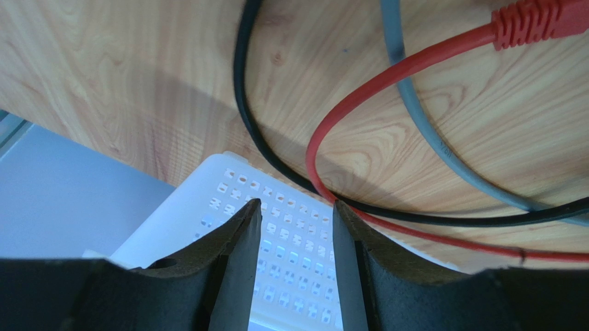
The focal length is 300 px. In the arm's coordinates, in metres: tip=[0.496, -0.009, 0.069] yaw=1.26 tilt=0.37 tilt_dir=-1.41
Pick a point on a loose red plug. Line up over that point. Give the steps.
Loose red plug: pixel (536, 20)
Going straight down, the gripper lands at: (316, 155)
Error right in the picture ≈ 0.058 m
Error up in the picture ≈ 0.088 m
Picture right, in the arm's axes = (cos(yaw), sin(yaw)) = (cos(1.26), sin(1.26)) = (0.306, 0.952)
Picture up, in the arm's axes = (-sin(yaw), cos(yaw)) = (-0.952, 0.306)
Move = error right * picture right + error up * picture up = 0.058 * (0.306, 0.952) + 0.088 * (-0.952, 0.306) = (-0.066, 0.082) m
Target = tip + move = (0.496, -0.009) + (-0.066, 0.082) = (0.430, 0.073) m
Length of the move = sqrt((-0.066)^2 + 0.082^2) = 0.105 m
Already lined up (within 0.02 m)? 0.105 >= 0.02, so no
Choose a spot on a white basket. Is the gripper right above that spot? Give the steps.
White basket: pixel (228, 186)
Going straight down, the gripper lands at: (316, 155)
Error right in the picture ≈ -0.058 m
Error up in the picture ≈ -0.050 m
Picture right, in the arm's axes = (cos(yaw), sin(yaw)) = (cos(1.26), sin(1.26)) = (0.306, 0.952)
Picture up, in the arm's axes = (-sin(yaw), cos(yaw)) = (-0.952, 0.306)
Move = error right * picture right + error up * picture up = -0.058 * (0.306, 0.952) + (-0.050) * (-0.952, 0.306) = (0.030, -0.071) m
Target = tip + move = (0.496, -0.009) + (0.030, -0.071) = (0.526, -0.080) m
Length of the move = sqrt(0.030^2 + (-0.071)^2) = 0.077 m
Lined up (within 0.02 m)? 0.077 >= 0.02, so no
